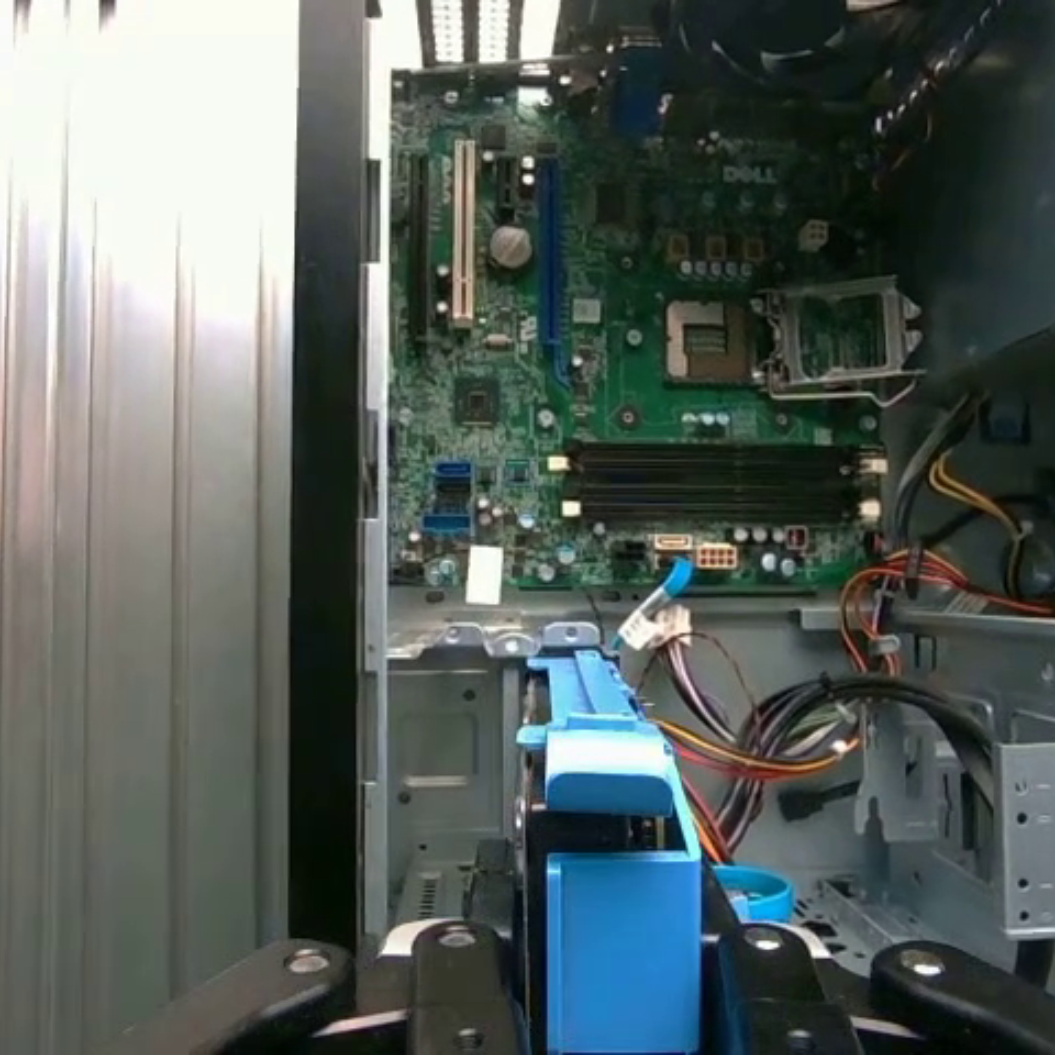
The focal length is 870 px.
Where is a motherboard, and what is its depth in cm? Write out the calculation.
Position in the image: (656, 335)
Endpoints: (646, 581), (655, 135)
Apparent size = √((655 - 646)² + (581 - 135)²) = 446 px
True size ≈ 21.7 cm
Distance = focal length × true size / apparent size = 870 × 21.7 / 446 = 42.3 cm
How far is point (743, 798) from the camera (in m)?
0.36
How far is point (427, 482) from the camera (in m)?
0.41
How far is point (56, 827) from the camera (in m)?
0.41
